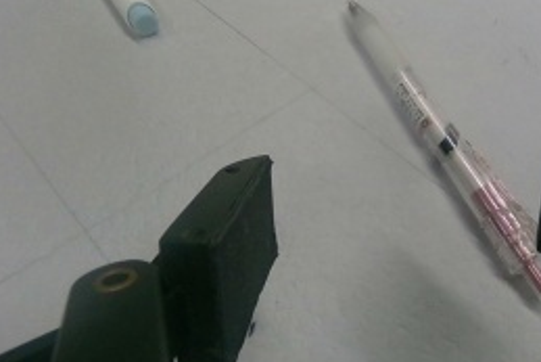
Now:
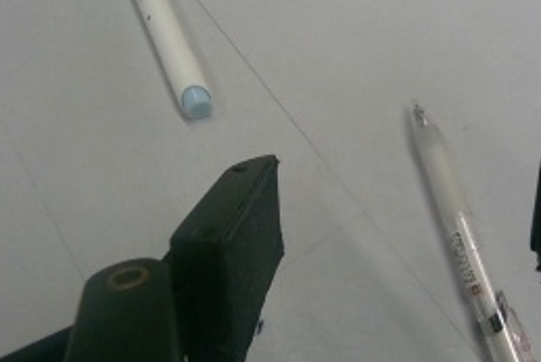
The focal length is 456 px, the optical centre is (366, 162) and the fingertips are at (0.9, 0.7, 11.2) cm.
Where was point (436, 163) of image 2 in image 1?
[373, 39]
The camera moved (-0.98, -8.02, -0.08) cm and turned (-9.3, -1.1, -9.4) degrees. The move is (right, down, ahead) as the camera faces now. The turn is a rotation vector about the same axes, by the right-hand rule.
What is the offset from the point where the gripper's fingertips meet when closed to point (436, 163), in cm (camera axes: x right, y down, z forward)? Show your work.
In image 1: (373, 39)
Lens distortion: small
Corrected for the turn = (373, 39) rotated by (9.3, 1.1, 9.4) degrees = (410, -41)
Shift in y = -41 − 163 = -204 px
Pixels from centre = -41 − 162 = -203 px
Depth = (focal length × move down − pixels from centre × move ahead) / shift = (456 × (-8.02) − (-203) × (-0.08)) / (-204) = (-3657.12 − 16.24) / (-204) = -3673.36 / (-204) = 18.0 cm
Right of the camera = (x − centre x) × depth / focal length = (436 − 366) × 18.0 / 456 = 2.8 cm
Down from the camera = (y − centre y) × depth / focal length = (163 − 162) × 18.0 / 456 = 0.0 cm
Offset = (right, down, depth) − fingertips = (2.8, 0.0, 18.0) − (0.9, 0.7, 11.2) = (1.9, -0.7, 6.8) cm
Would the fingertips close on that exact spot? no
